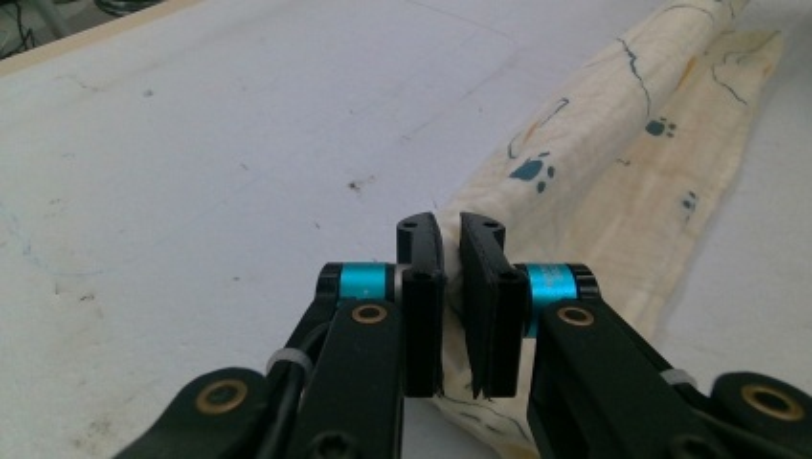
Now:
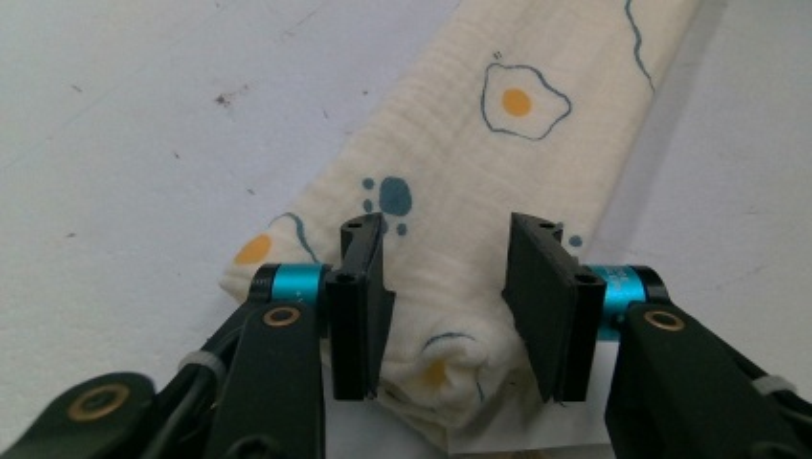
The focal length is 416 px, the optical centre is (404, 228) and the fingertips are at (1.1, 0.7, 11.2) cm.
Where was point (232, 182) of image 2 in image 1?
[360, 251]
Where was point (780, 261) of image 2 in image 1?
out of view
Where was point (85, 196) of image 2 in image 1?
[247, 249]
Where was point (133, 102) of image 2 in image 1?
[285, 180]
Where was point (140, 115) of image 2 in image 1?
[290, 191]
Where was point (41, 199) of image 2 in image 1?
[215, 248]
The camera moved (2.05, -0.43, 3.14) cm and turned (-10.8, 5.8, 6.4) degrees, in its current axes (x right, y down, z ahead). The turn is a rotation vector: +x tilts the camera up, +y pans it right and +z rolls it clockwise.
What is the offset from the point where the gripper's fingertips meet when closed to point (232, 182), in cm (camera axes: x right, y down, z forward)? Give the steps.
In image 1: (360, 251)
Lens distortion: small
Without the rotation = (360, 251) rotated by (10.8, -5.8, -6.4) degrees = (315, 179)
Shift in x = 315 − 232 = 83 px
Pixels from centre = 315 − 404 = -89 px
Depth = (focal length × move right − pixels from centre × move ahead) / shift = (416 × 2.05 − (-89) × 3.14) / 83 = (852.8 − (-279.46)) / 83 = 1132.26 / 83 = 13.6 cm
Right of the camera = (x − centre x) × depth / focal length = (232 − 404) × 13.6 / 416 = -5.6 cm
Down from the camera = (y − centre y) × depth / focal length = (182 − 228) × 13.6 / 416 = -1.5 cm
Offset = (right, down, depth) − fingertips = (-5.6, -1.5, 13.6) − (1.1, 0.7, 11.2) = (-6.7, -2.2, 2.4) cm
Between the fingers? no
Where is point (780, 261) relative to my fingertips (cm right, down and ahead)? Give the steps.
In image 1: out of view, so can't triangulate
Depth by eye ≈ 12.0 cm
Right of the camera ≈ 11.0 cm
Down from the camera ≈ 1.0 cm
Offset = (right, down, depth) − fingertips = (11.0, 1.0, 12.0) − (1.1, 0.7, 11.2) = (9.9, 0.3, 0.8) cm
Between the fingers? no
